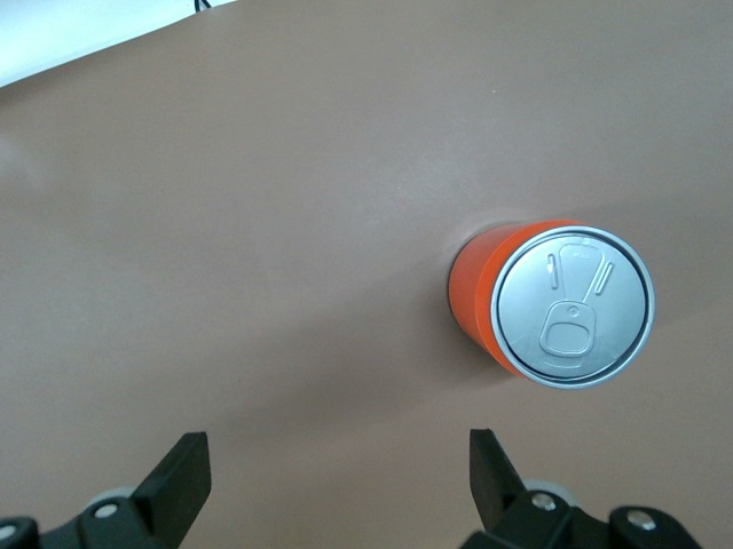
Could you estimate how far the spot at <48, 245> is from the camera?
[a] 0.641 m
[b] 0.970 m
a
Is the spot at <310, 336> in excess of 0.29 m from the lens?
[a] No
[b] Yes
b
whats closer to the camera the spot at <568, 223> or the spot at <261, 40>
[a] the spot at <261, 40>
[b] the spot at <568, 223>
b
How far into the scene is the spot at <132, 204>, counting from the camera?
[a] 0.635 m
[b] 1.042 m
a
How far into the scene is the spot at <379, 379>, counting from the camera?
[a] 0.413 m
[b] 0.650 m
[c] 0.262 m
[d] 0.166 m
b
Are the camera and the spot at <166, 54> separated by more than 1.1 m?
[a] No
[b] Yes
a
